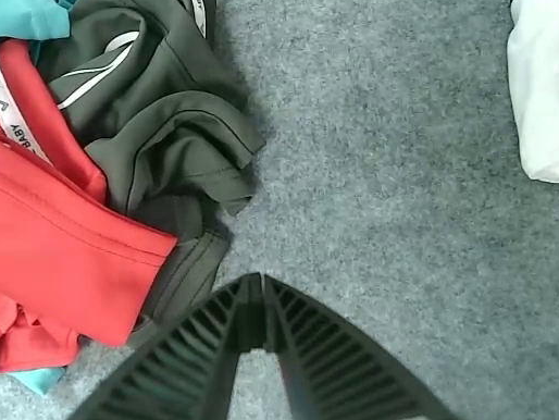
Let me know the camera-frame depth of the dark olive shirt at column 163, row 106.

219 mm

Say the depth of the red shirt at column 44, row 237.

201 mm

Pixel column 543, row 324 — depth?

255 mm

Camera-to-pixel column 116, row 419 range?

85 mm

